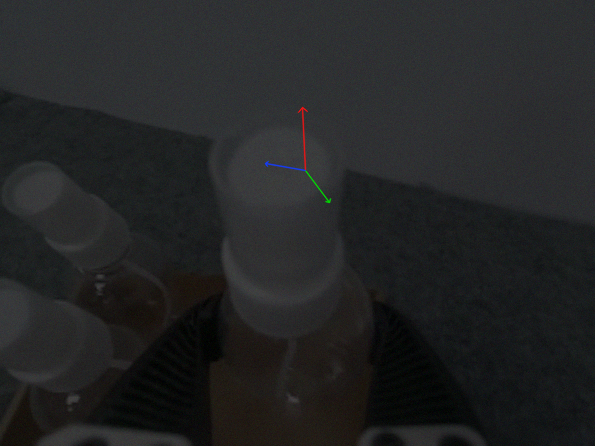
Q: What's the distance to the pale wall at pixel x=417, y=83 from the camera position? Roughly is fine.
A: 281 millimetres
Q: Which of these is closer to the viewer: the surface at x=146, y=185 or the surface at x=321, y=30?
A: the surface at x=321, y=30
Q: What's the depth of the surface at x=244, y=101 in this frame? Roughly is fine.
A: 333 millimetres
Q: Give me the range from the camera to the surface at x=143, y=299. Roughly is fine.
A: 168 millimetres
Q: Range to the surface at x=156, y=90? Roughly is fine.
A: 349 millimetres
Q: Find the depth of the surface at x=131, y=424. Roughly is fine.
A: 78 millimetres
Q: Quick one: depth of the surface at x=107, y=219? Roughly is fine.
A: 141 millimetres
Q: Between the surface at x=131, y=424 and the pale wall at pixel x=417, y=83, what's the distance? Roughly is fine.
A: 265 millimetres
